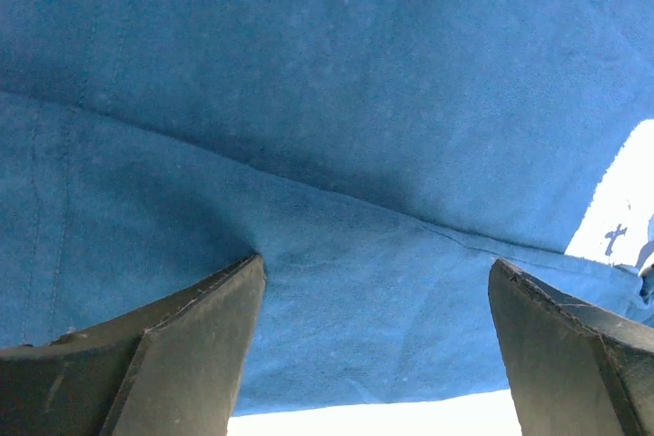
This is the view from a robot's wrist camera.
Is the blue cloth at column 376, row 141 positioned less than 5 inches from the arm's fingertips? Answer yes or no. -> Yes.
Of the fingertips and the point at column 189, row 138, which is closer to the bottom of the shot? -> The fingertips.
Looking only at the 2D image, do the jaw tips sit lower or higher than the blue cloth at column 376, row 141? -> Lower.
